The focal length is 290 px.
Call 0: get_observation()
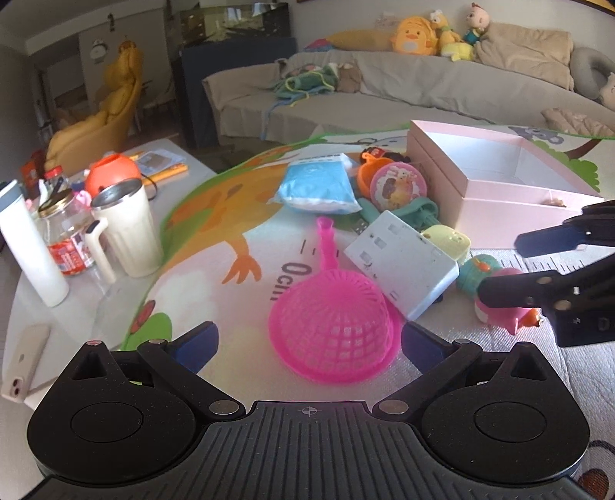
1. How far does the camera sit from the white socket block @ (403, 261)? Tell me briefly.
Somewhere near 189mm.
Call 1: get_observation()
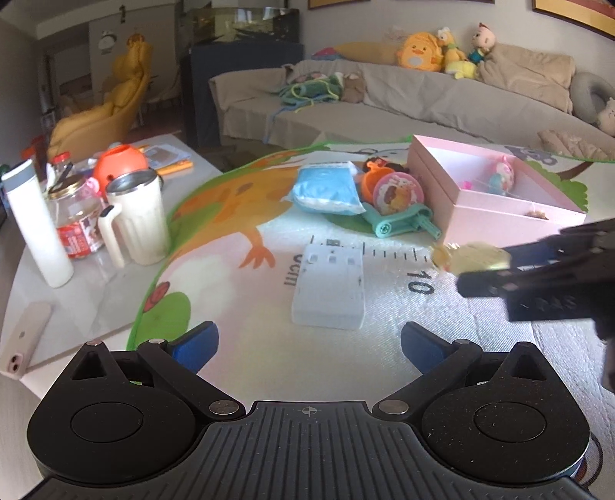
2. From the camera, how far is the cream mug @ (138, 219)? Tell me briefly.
370mm, roughly.
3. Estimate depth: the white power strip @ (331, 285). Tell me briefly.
225mm or so.
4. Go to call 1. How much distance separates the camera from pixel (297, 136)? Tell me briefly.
Roughly 1211mm.
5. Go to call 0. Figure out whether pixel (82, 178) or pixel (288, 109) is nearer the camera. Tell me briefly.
Pixel (82, 178) sits closer.
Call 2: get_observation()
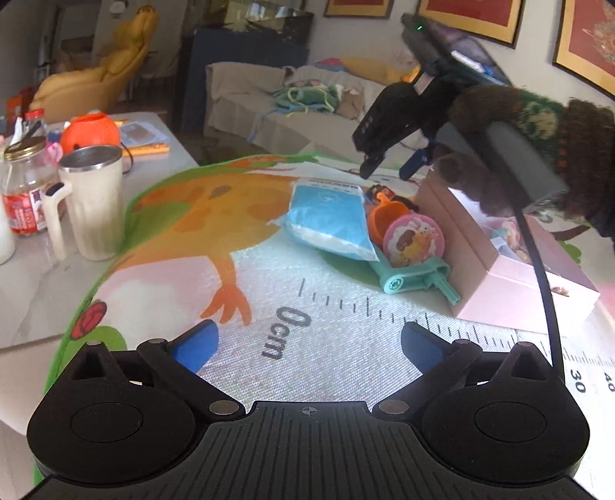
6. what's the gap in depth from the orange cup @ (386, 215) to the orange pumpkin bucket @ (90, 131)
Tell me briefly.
Depth difference is 161mm.
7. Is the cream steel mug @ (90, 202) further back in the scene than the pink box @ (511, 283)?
yes
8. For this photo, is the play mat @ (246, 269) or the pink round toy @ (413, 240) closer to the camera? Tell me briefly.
The nearer one is the play mat.
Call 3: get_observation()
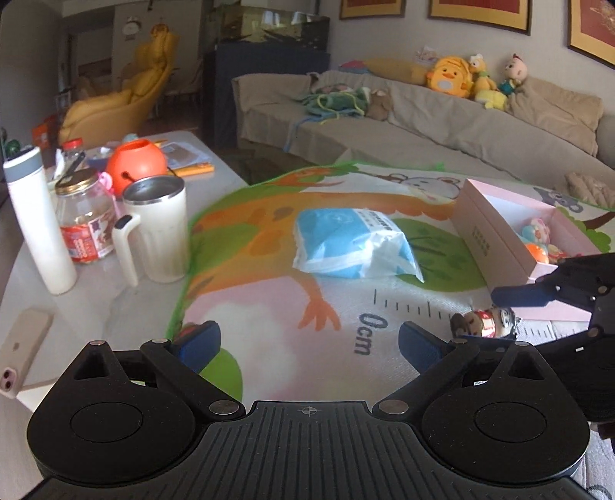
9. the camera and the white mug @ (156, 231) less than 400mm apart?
yes
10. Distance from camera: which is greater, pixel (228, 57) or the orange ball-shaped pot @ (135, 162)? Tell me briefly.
My answer is pixel (228, 57).
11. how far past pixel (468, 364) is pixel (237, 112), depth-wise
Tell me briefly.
Around 1785mm, I think.
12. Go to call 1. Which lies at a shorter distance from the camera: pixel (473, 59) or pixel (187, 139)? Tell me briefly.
It's pixel (473, 59).
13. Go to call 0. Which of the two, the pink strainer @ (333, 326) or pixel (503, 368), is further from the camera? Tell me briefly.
The more distant is the pink strainer @ (333, 326).
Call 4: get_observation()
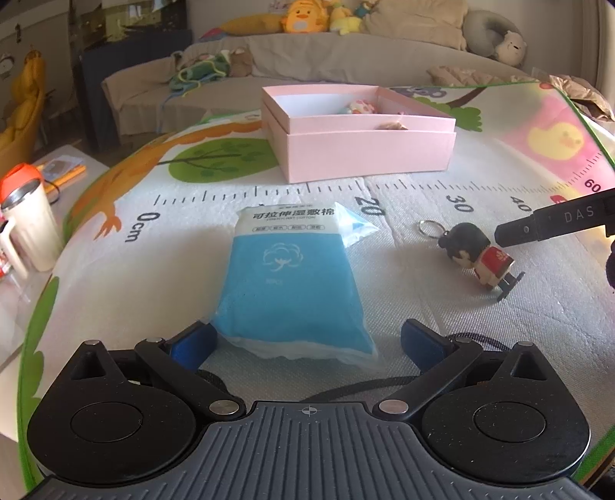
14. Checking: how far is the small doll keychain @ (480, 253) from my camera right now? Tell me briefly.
It's about 174mm away.
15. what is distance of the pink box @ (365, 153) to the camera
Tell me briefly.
It's roughly 274mm from the lens.
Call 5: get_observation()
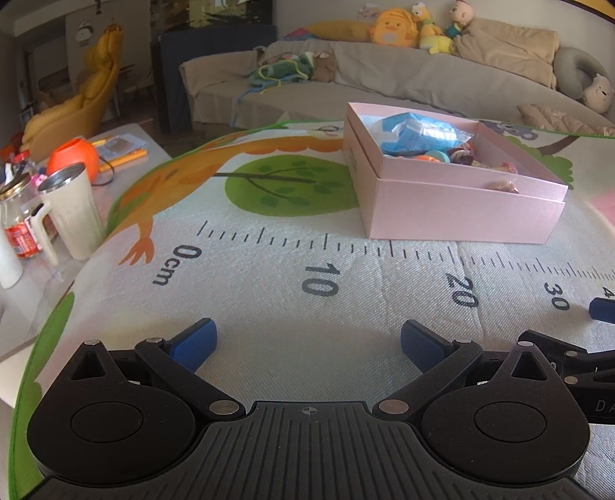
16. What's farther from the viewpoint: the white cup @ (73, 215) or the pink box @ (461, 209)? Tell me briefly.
The white cup, by depth.
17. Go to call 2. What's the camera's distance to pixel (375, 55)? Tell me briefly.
It's roughly 1574mm from the lens.
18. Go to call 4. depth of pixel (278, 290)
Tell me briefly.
Around 123mm.
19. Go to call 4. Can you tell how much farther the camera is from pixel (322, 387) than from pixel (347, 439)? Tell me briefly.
Just about 79mm.
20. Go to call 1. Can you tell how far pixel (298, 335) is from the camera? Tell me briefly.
Around 189mm.
